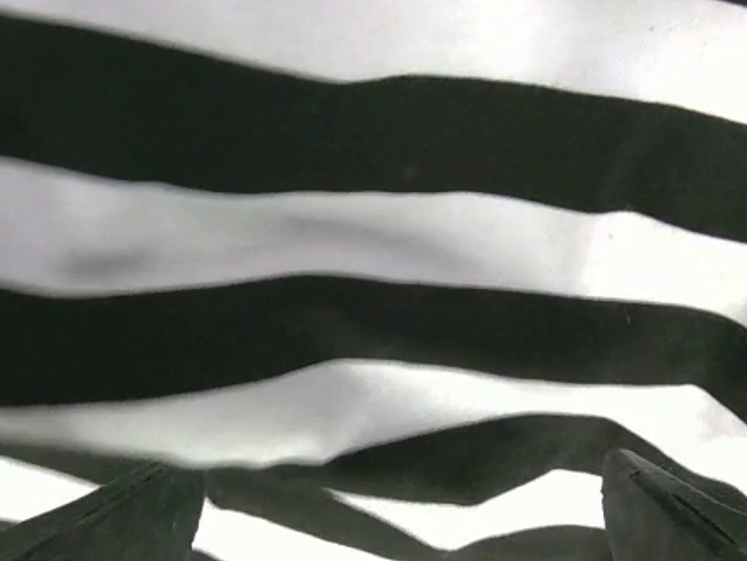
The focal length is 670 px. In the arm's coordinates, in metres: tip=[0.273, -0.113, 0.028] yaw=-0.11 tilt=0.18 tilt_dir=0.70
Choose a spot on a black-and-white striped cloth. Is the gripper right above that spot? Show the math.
Black-and-white striped cloth: pixel (434, 317)
Going straight down, the gripper lands at: (400, 470)
Gap right in the image ≈ 0.008 m
Gap up in the image ≈ 0.034 m
Image right, in the arm's axes = (cos(yaw), sin(yaw)) = (cos(-0.11), sin(-0.11)) = (0.994, -0.110)
Image up, in the arm's axes = (-sin(yaw), cos(yaw)) = (0.110, 0.994)
Move = gap right × image right + gap up × image up = 0.008 × (0.994, -0.110) + 0.034 × (0.110, 0.994) = (0.012, 0.033) m
Target = tip + move = (0.273, -0.113) + (0.012, 0.033) = (0.285, -0.080) m
Distance to move = √(0.012² + 0.033²) = 0.035 m
Lined up (within 0.02 m)? 0.035 ≥ 0.02, so no
